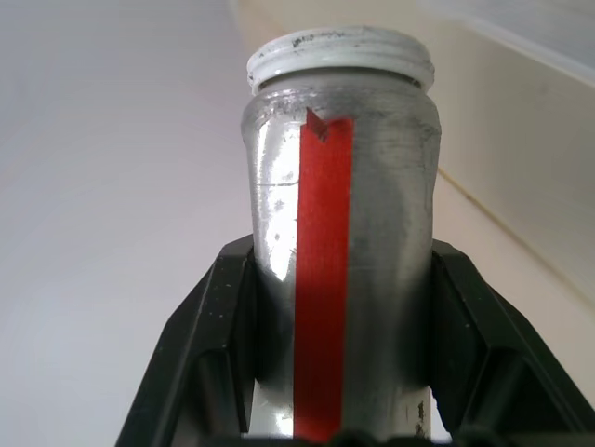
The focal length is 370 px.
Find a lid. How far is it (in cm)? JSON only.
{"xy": [363, 47], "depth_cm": 6.7}
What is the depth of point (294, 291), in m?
0.07
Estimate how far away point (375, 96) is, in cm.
6.7
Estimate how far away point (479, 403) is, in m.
0.06
